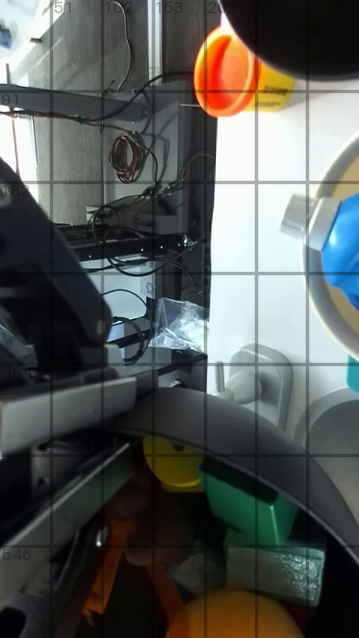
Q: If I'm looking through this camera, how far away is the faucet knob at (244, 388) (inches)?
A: about 13.3 inches
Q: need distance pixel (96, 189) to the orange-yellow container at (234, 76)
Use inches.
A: about 89.3 inches
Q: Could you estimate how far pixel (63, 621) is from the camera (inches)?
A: about 4.1 inches
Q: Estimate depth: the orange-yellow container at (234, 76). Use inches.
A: about 10.5 inches
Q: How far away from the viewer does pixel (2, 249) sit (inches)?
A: about 3.3 inches
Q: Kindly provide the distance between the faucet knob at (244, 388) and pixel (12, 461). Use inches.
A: about 10.9 inches
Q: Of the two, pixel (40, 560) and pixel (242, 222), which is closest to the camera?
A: pixel (40, 560)
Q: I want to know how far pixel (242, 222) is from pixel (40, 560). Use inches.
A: about 11.9 inches
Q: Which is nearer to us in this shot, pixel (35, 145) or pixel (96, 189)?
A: pixel (96, 189)
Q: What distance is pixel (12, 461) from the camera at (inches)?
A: about 2.9 inches
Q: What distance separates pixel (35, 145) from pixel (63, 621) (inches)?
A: about 124.6 inches
